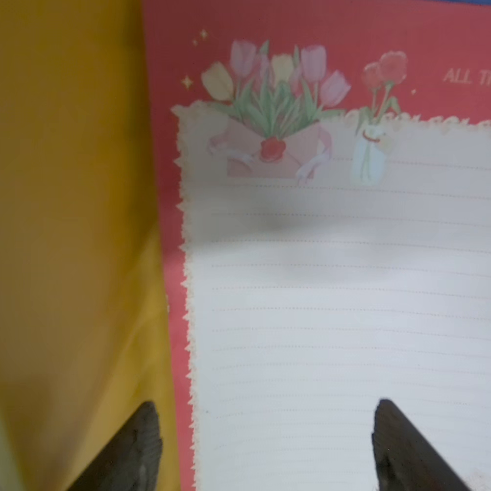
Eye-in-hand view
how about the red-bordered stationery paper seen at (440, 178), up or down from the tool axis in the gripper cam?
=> up
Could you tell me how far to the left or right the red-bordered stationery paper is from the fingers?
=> 55 mm right
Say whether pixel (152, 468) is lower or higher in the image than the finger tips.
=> lower
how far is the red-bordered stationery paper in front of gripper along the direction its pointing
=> around 37 mm
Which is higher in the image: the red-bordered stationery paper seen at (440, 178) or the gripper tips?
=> the red-bordered stationery paper seen at (440, 178)
